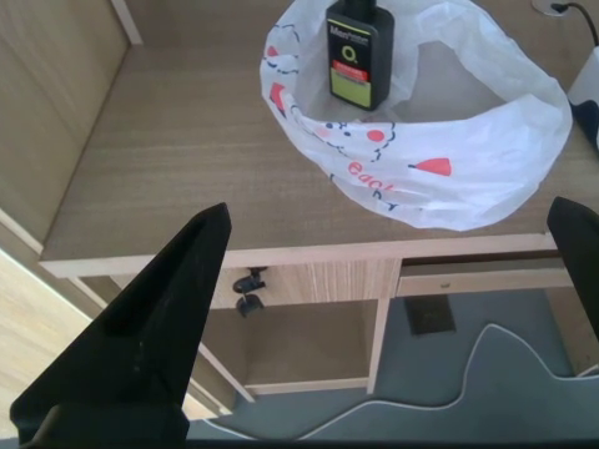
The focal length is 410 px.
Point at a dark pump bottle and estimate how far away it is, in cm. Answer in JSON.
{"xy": [358, 20], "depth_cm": 38.0}
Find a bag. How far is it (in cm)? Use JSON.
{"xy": [439, 160], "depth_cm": 28.8}
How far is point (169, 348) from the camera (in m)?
0.089
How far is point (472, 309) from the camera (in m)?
1.105
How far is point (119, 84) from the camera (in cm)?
48.0
